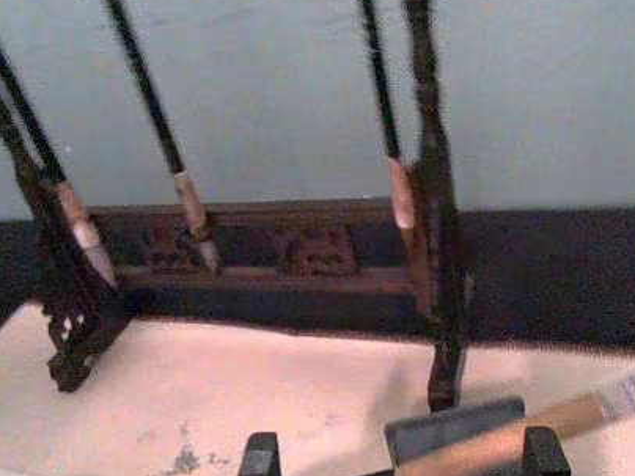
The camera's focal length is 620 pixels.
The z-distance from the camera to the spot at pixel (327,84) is 47.8 centimeters.
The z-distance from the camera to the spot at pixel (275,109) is 50.7 centimeters.
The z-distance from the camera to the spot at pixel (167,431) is 37.0 centimeters.
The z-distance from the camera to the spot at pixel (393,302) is 41.2 centimeters.
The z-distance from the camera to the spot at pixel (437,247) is 30.0 centimeters.
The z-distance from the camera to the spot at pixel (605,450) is 28.2 centimeters.
